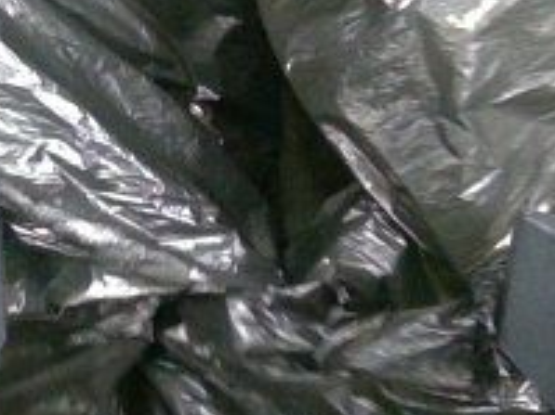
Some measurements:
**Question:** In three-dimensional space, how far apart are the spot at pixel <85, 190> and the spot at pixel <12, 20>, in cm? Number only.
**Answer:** 3.7

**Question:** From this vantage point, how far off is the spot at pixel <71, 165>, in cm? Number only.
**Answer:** 11.8

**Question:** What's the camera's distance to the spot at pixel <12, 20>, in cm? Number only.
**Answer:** 11.2

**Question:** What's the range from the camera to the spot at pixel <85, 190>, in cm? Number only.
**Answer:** 12.0

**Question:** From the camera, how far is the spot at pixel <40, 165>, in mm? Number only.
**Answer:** 107

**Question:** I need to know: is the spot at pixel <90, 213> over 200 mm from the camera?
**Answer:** no

